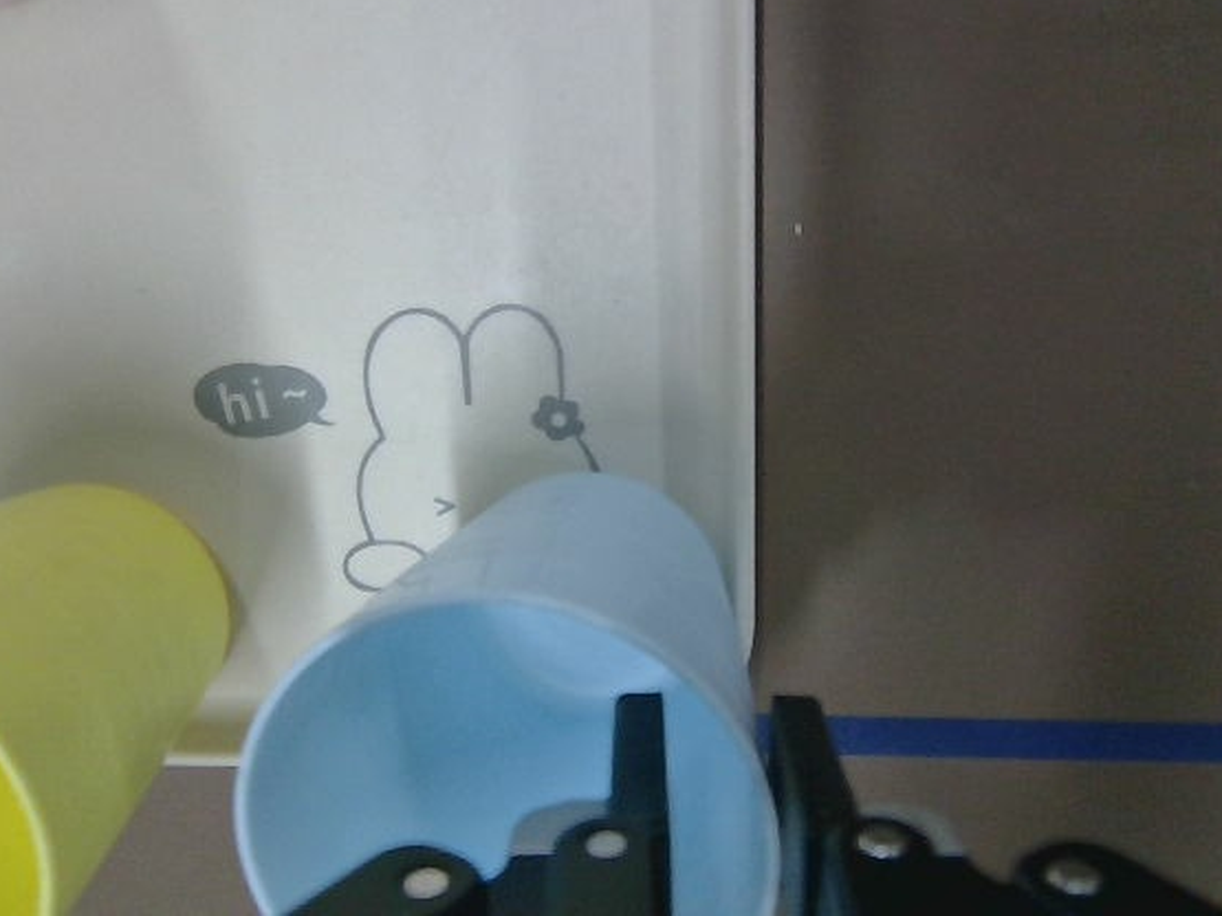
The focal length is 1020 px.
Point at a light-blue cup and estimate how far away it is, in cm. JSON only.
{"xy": [452, 716], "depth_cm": 20.0}
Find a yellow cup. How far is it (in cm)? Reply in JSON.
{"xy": [84, 606], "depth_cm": 17.5}
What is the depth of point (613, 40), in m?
0.193
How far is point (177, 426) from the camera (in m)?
0.218
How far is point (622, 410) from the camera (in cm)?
21.1
